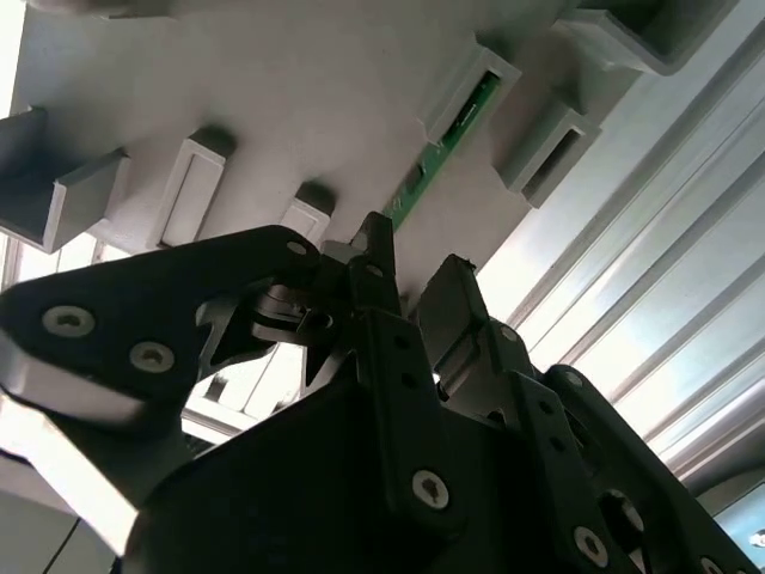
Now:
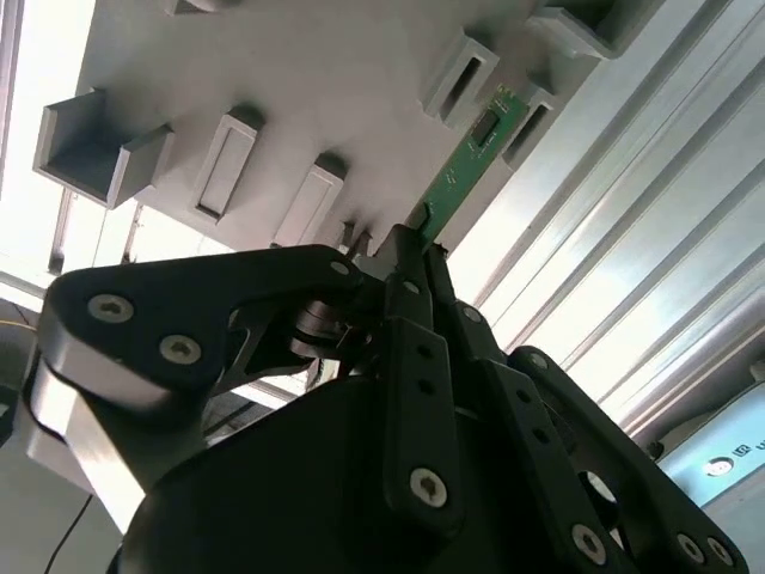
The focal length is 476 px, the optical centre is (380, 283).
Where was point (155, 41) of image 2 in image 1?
[102, 51]
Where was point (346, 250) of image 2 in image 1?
hidden
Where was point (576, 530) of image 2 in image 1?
on the gripper
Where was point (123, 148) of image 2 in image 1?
[58, 183]
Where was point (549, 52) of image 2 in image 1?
[580, 63]
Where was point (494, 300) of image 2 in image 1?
hidden
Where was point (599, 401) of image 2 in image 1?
hidden
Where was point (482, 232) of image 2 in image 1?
[495, 274]
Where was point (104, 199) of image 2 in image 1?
[40, 241]
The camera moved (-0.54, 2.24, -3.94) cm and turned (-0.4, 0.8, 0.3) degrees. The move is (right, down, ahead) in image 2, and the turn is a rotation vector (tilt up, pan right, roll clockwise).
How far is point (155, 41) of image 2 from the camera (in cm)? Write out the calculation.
Match in image 1: (102, 51)
Lens distortion: small
With the camera's turn undone = (102, 51) rotated by (0.4, -0.8, -0.3) degrees = (91, 46)
Shift in x = 91 - 155 = -64 px
Pixels from centre = 91 - 380 = -289 px
Depth = (focal length * move right - pixels from centre * move ahead) / shift = (476 * (-0.54) - (-289) * (-3.94)) / (-64) = (-257.04 - 1138.66) / (-64) = -1395.7 / (-64) = 21.8 cm
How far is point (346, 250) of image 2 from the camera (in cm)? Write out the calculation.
Match in image 1: hidden, so can't triangulate
Depth ≈ 24.2 cm
